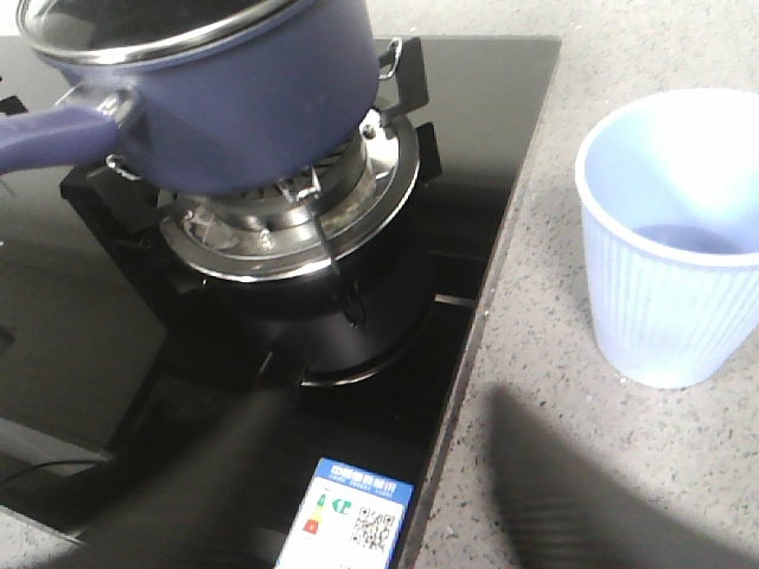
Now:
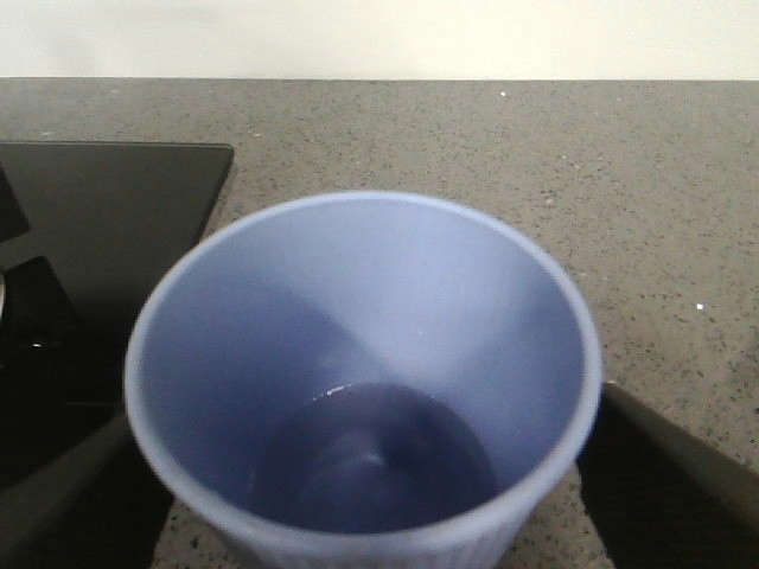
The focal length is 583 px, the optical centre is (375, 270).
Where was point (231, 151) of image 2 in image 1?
[560, 42]
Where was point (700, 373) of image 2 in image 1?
out of view
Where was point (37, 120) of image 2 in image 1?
[404, 18]
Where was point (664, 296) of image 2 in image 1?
out of view
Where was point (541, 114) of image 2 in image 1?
out of view
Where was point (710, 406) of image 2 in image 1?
out of view
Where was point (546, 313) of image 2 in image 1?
out of view
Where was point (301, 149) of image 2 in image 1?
[618, 39]
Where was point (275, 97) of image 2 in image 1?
out of view
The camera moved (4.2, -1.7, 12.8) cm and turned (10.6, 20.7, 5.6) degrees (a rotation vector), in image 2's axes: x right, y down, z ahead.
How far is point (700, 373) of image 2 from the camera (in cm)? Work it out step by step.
Match in image 1: out of view, so can't triangulate
Estimated depth ≈ 23.7 cm
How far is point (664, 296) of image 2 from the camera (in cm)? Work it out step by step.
Match in image 1: out of view, so can't triangulate
Estimated depth ≈ 26.8 cm
